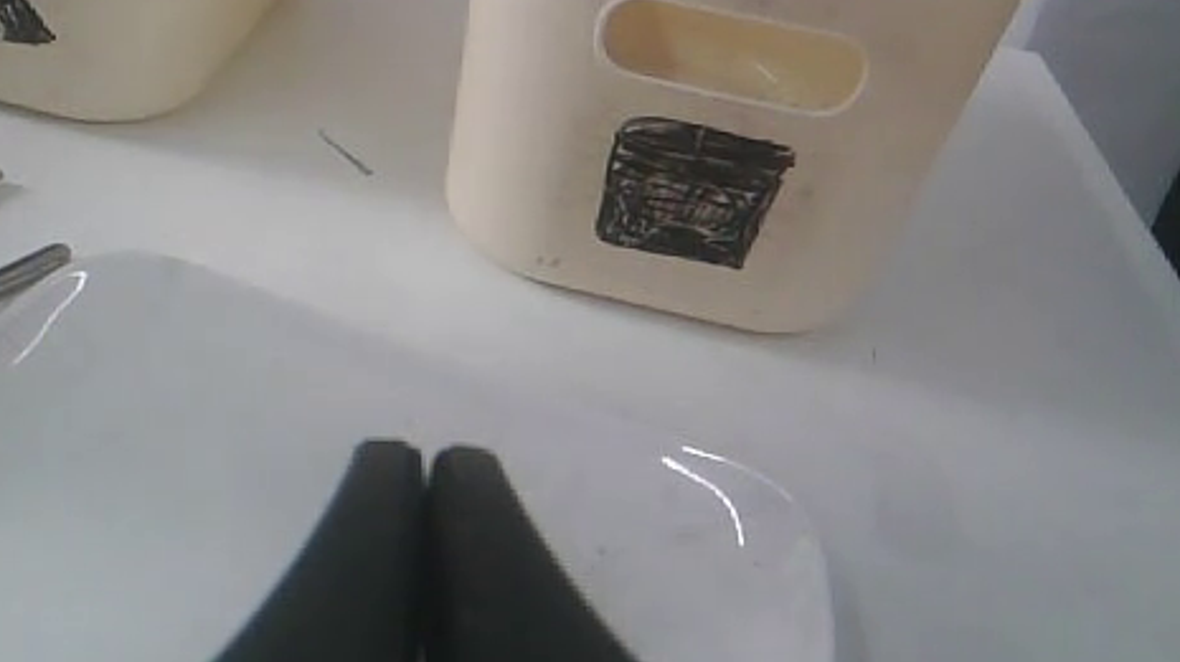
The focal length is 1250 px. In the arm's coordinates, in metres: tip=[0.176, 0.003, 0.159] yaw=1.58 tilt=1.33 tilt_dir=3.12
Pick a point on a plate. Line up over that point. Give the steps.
Plate: pixel (1, 528)
Going straight down, the gripper lands: below the picture
Error right in the picture ≈ -0.091 m
Error up in the picture ≈ 0.148 m
Picture right, in the arm's axes = (cos(yaw), sin(yaw)) = (cos(1.58), sin(1.58)) = (-0.009, 1.000)
Picture up, in the arm's axes = (-sin(yaw), cos(yaw)) = (-1.000, -0.009)
Move = error right · picture right + error up · picture up = -0.091 · (-0.009, 1.000) + 0.148 · (-1.000, -0.009) = (-0.147, -0.092) m
Goal = tip + move = (0.176, 0.003) + (-0.147, -0.092) = (0.029, -0.089) m
Distance to move = √((-0.147)² + (-0.092)²) = 0.173 m
Lined up before the move (within 0.02 m)? 0.173 ≥ 0.02, so no
